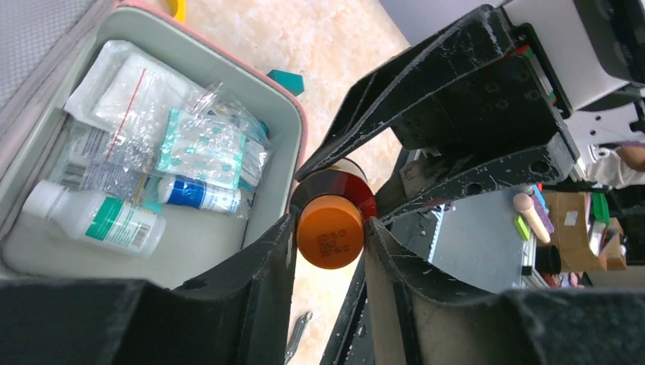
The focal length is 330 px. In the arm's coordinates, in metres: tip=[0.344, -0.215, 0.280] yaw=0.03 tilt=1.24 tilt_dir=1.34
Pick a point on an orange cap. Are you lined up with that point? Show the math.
Orange cap: at (328, 236)
Going straight down, the gripper lands at: (327, 225)
Offset right in the picture ≈ -0.007 m
Offset up in the picture ≈ -0.007 m
Picture right, in the arm's axes = (cos(yaw), sin(yaw)) = (cos(0.03), sin(0.03)) = (1.000, 0.030)
Picture up, in the arm's axes = (-sin(yaw), cos(yaw)) = (-0.030, 1.000)
Move = offset right × picture right + offset up × picture up = -0.007 × (1.000, 0.030) + (-0.007) × (-0.030, 1.000) = (-0.007, -0.007) m
Target = tip + move = (0.344, -0.215) + (-0.007, -0.007) = (0.337, -0.222) m
Distance to move = √((-0.007)² + (-0.007)²) = 0.010 m
Lined up (within 0.02 m)? 0.010 < 0.02, so yes
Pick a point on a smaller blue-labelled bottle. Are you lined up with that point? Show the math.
Smaller blue-labelled bottle: at (199, 194)
Going straight down, the gripper lands at: (327, 225)
Offset right in the picture ≈ 0.003 m
Offset up in the picture ≈ 0.060 m
Picture right, in the arm's axes = (cos(yaw), sin(yaw)) = (cos(0.03), sin(0.03)) = (1.000, 0.030)
Picture up, in the arm's axes = (-sin(yaw), cos(yaw)) = (-0.030, 1.000)
Move = offset right × picture right + offset up × picture up = 0.003 × (1.000, 0.030) + 0.060 × (-0.030, 1.000) = (0.001, 0.060) m
Target = tip + move = (0.344, -0.215) + (0.001, 0.060) = (0.345, -0.155) m
Distance to move = √(0.001² + 0.060²) = 0.060 m
Lined up (within 0.02 m)? 0.060 ≥ 0.02, so no
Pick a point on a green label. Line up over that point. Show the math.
Green label: at (96, 220)
Going straight down, the gripper lands at: (327, 225)
Offset right in the picture ≈ -0.081 m
Offset up in the picture ≈ 0.021 m
Picture right, in the arm's axes = (cos(yaw), sin(yaw)) = (cos(0.03), sin(0.03)) = (1.000, 0.030)
Picture up, in the arm's axes = (-sin(yaw), cos(yaw)) = (-0.030, 1.000)
Move = offset right × picture right + offset up × picture up = -0.081 × (1.000, 0.030) + 0.021 × (-0.030, 1.000) = (-0.082, 0.019) m
Target = tip + move = (0.344, -0.215) + (-0.082, 0.019) = (0.262, -0.196) m
Distance to move = √((-0.082)² + 0.019²) = 0.084 m
Lined up already (within 0.02 m)? 0.084 ≥ 0.02, so no
